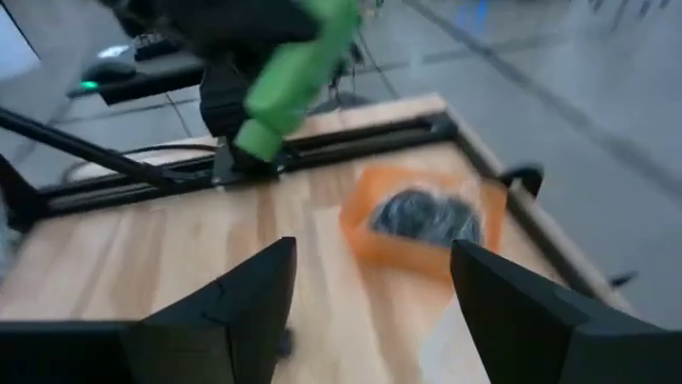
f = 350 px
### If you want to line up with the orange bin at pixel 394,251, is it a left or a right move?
right

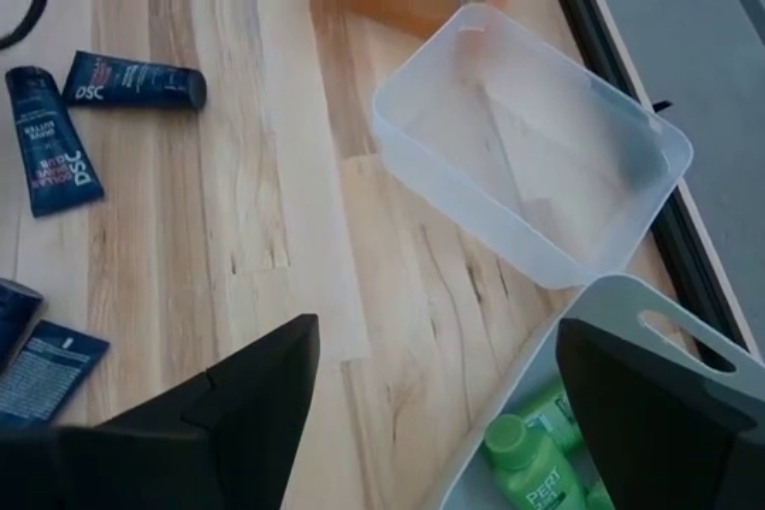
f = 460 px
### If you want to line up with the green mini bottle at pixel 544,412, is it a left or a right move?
right

